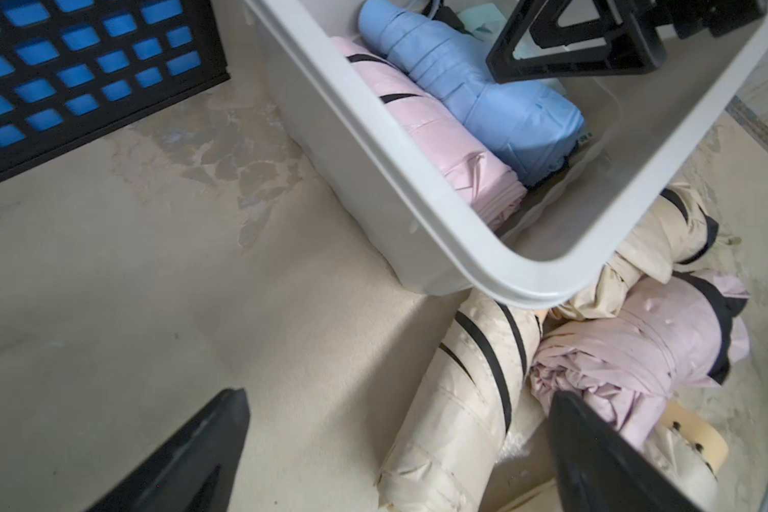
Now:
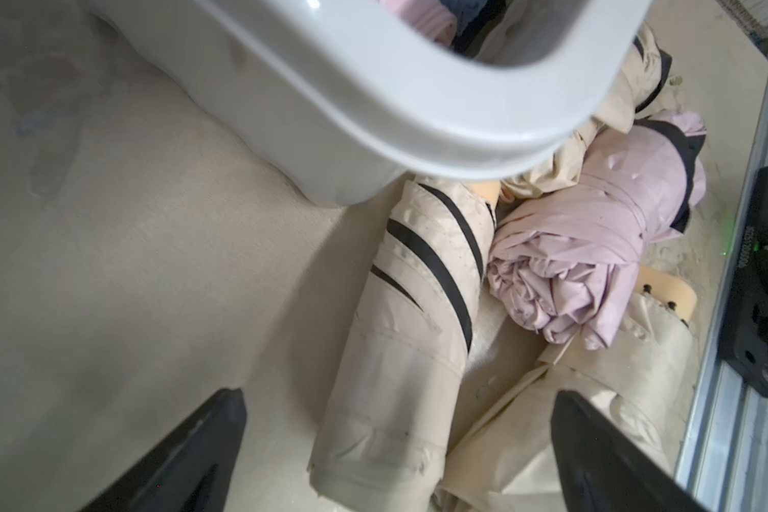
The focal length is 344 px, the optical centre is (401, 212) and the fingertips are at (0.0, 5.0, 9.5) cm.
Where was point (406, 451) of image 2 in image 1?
[450, 488]
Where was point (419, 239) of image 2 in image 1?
[479, 332]
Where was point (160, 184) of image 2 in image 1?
[308, 252]
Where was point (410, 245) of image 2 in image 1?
[472, 335]
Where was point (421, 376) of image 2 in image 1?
[469, 435]
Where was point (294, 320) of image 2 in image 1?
[375, 370]
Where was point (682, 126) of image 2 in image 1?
[721, 286]
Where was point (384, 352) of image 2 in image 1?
[444, 407]
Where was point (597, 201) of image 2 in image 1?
[631, 335]
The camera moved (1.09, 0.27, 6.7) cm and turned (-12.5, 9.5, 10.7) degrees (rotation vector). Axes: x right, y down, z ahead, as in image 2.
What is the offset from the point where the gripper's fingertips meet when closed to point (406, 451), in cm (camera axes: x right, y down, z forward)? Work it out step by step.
Match in image 1: (450, 488)
Lens distortion: small
Without the rotation = (450, 488) rotated by (12.5, -9.5, -10.7) degrees = (427, 372)
Parallax in y = 372 - 451 = -79 px
Pixels from centre = 372 - 212 = 160 px
Depth = (focal length · move down - pixels from centre · move ahead) / parallax = (344 · 0.27 - 160 · 6.7) / (-79) = (92.88 - 1072) / (-79) = -979.12 / (-79) = 12.4 cm
Right of the camera ≈ 0.2 cm
Down from the camera ≈ 8.1 cm
From the fingertips = (right, down, depth) - fingertips = (0.2, 8.1, 12.4) - (0.0, 5.0, 9.5) = (0.2, 3.1, 2.9) cm
Between the fingers? no
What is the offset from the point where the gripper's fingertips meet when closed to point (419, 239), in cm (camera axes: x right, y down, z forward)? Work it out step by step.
Match in image 1: (479, 332)
Lens distortion: small
Without the rotation = (479, 332) rotated by (12.5, -9.5, -10.7) degrees = (431, 241)
Parallax in x = 431 - 419 = 12 px
Pixels from centre = 431 - 401 = 30 px
Depth = (focal length · move right - pixels from centre · move ahead) / parallax = (344 · 1.09 - 30 · 6.7) / 12 = (374.96 - 201) / 12 = 173.96 / 12 = 14.5 cm
Right of the camera = (x - centre x) · depth / focal length = (419 - 401) · 14.5 / 344 = 0.8 cm
Down from the camera = (y - centre y) · depth / focal length = (239 - 212) · 14.5 / 344 = 1.1 cm
From the fingertips = (right, down, depth) - fingertips = (0.8, 1.1, 14.5) - (0.0, 5.0, 9.5) = (0.8, -3.9, 5.0) cm
Between the fingers? no
